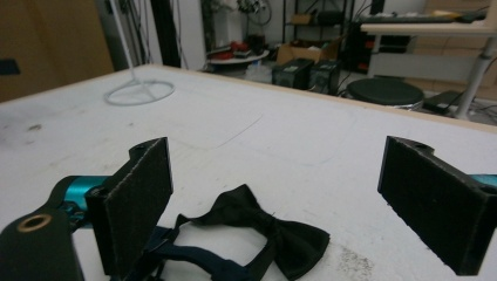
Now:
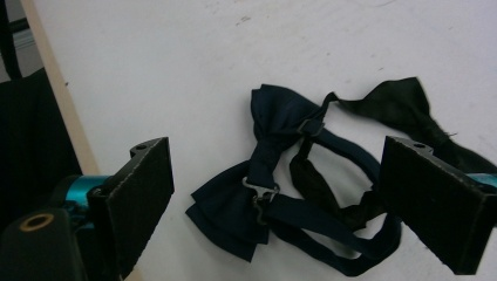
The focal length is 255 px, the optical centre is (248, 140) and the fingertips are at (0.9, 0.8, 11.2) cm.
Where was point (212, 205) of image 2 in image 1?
out of view
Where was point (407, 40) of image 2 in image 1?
[241, 162]
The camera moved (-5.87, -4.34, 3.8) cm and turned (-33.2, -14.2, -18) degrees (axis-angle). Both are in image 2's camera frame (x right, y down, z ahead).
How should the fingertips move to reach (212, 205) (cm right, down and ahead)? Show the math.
Match in image 1: out of view, so can't triangulate
Estimated depth ≈ 15.1 cm
Right of the camera = (x - centre x) · depth / focal length = (212 - 248) · 15.1 / 255 = -2.1 cm
Down from the camera = (y - centre y) · depth / focal length = (205 - 140) · 15.1 / 255 = 3.8 cm
Offset = (right, down, depth) - fingertips = (-2.1, 3.8, 15.1) - (0.9, 0.8, 11.2) = (-3.0, 3.0, 3.9) cm
Is that point where the fingertips would close? no
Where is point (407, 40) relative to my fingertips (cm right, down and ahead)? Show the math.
Match in image 1: (241, 162)
Lens distortion: small
Corrected for the turn = (241, 162) rotated by (33.2, 14.2, 18) degrees = (328, 11)
Shift in x = 328 - 407 = -79 px
Pixels from centre = 328 - 248 = 80 px
Depth = (focal length · move right - pixels from centre · move ahead) / shift = (255 · (-5.87) - 80 · 3.8) / (-79) = (-1496.85 - 304) / (-79) = -1800.85 / (-79) = 22.8 cm
Right of the camera ≈ 14.4 cm
Down from the camera ≈ -9.1 cm
Offset = (right, down, depth) - fingertips = (14.4, -9.1, 22.8) - (0.9, 0.8, 11.2) = (13.5, -9.9, 11.6) cm
Is that point where the fingertips would close? no
